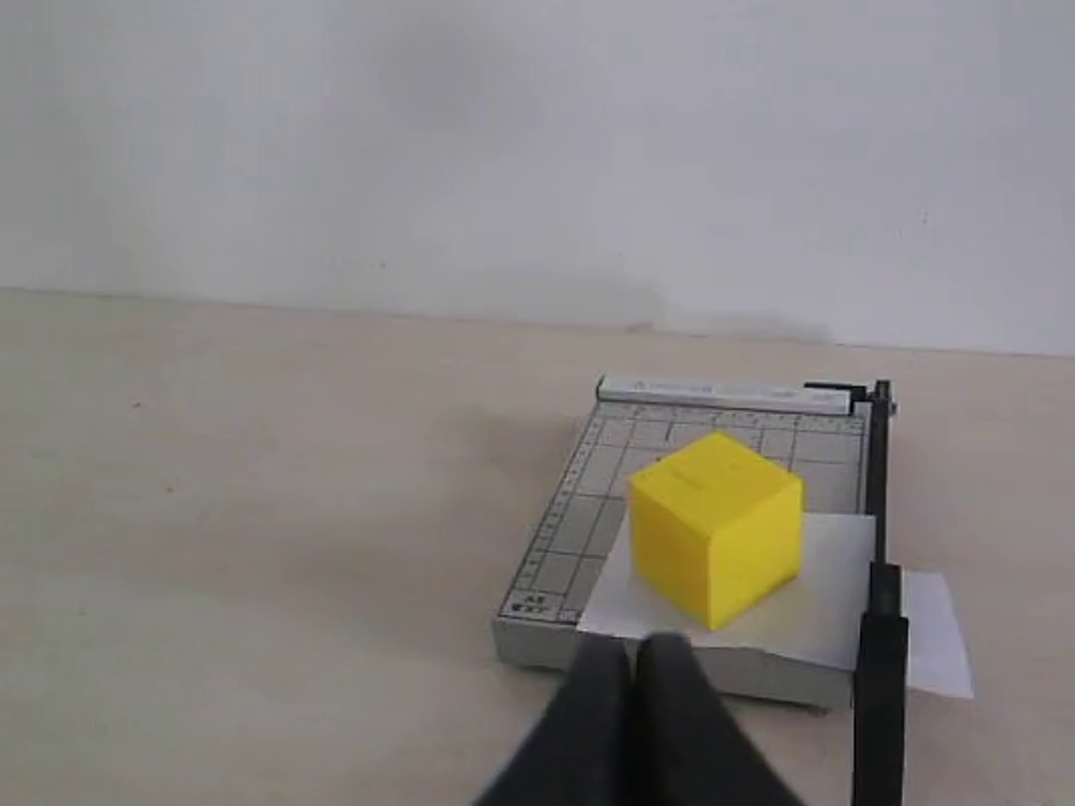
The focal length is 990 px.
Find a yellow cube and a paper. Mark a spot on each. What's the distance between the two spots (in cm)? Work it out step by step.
Yellow cube: at (716, 511), depth ≈ 45.7 cm
Paper: at (810, 622), depth ≈ 47.7 cm
Offset across the image ≈ 7.2 cm
Depth offset = 47.7 - 45.7 = 2.0 cm
Distance = sqrt(offset across the image^2 + depth offset^2) = sqrt(7.2^2 + 2.0^2) = 7.5 cm
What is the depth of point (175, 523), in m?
0.638
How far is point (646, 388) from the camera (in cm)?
65.0
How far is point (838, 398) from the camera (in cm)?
62.4
